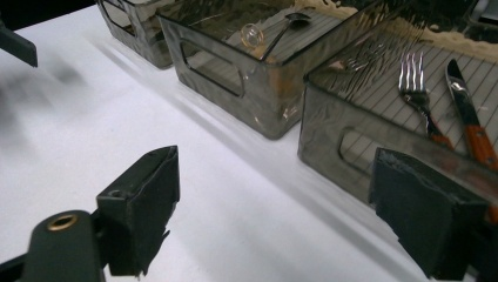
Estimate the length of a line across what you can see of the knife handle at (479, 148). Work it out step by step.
Real size ~ 1.4 cm
Edge pixels: (472, 152), (490, 144)
Size in the image = sqrt((490 - 472)**2 + (152 - 144)**2) = 20 px
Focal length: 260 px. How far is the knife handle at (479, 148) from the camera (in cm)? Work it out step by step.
Distance from the camera = focal length * real size / size in the image = 260 * 1.4 / 20 = 18.2 cm
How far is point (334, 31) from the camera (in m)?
0.19
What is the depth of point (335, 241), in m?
0.16
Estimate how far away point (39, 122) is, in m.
0.27
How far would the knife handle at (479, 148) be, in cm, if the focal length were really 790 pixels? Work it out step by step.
Distance from the camera = focal length * real size / size in the image = 790 * 1.4 / 20 = 55.3 cm
